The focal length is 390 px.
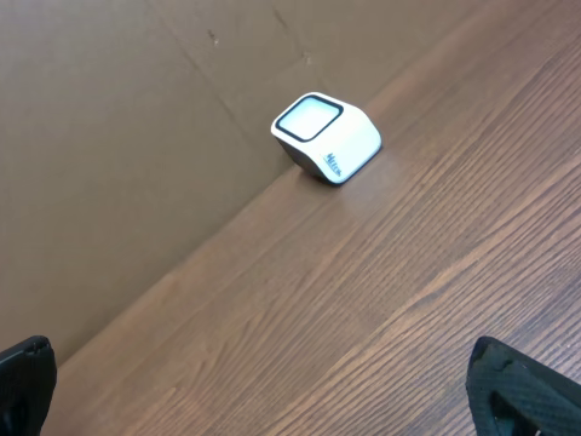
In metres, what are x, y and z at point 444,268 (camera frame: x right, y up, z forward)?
(0.119, -0.039, 0.316)

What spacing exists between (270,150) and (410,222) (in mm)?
319

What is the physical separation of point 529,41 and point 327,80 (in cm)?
26.8

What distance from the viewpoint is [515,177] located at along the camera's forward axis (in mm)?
346

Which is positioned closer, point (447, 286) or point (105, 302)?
point (447, 286)

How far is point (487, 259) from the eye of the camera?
0.30 metres

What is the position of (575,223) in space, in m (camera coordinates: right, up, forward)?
(0.192, -0.004, 0.281)

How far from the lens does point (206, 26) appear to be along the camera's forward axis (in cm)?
55.3

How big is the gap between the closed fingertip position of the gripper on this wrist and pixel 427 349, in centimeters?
21.1

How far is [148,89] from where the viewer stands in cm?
55.2

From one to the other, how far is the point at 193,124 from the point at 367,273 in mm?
368

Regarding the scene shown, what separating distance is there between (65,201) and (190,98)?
0.795 ft

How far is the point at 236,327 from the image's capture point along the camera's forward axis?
412 millimetres

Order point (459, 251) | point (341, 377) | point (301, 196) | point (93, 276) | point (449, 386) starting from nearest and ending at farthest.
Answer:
1. point (449, 386)
2. point (341, 377)
3. point (459, 251)
4. point (301, 196)
5. point (93, 276)

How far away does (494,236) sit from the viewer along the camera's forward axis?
0.31m

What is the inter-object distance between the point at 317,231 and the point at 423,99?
9.84 inches

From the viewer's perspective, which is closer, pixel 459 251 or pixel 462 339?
pixel 462 339

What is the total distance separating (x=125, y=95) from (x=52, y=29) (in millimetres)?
119

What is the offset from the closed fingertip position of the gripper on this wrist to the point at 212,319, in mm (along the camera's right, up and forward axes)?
(-82, -83, 356)

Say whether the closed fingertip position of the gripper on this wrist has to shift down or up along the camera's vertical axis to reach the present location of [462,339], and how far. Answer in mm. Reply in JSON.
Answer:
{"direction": "down", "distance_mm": 45}

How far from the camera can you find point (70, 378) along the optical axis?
0.55 metres

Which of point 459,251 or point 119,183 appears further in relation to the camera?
point 119,183

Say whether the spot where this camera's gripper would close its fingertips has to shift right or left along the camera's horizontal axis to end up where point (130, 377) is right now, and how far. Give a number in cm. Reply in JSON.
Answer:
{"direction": "left", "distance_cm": 18.5}

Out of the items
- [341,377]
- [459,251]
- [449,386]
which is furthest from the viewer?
[459,251]

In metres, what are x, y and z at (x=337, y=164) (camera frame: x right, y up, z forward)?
(0.056, 0.067, 0.496)

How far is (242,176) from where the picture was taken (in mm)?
637

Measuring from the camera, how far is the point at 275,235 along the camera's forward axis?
0.51 meters
